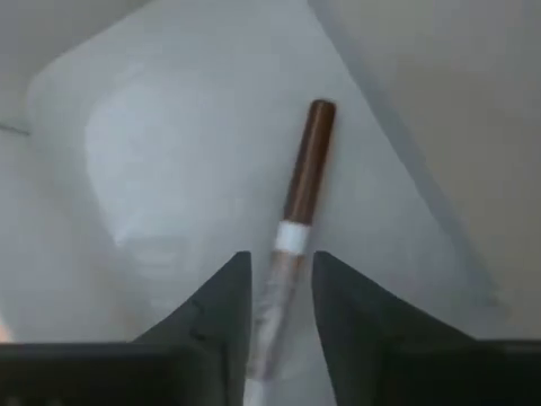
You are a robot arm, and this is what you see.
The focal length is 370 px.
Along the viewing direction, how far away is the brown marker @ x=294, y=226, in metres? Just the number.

0.132

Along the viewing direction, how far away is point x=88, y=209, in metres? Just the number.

0.141

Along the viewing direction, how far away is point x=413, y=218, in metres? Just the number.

0.143

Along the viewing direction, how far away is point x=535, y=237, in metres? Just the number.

0.107

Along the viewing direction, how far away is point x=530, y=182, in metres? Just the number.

0.099

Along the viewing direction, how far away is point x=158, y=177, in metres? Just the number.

0.141

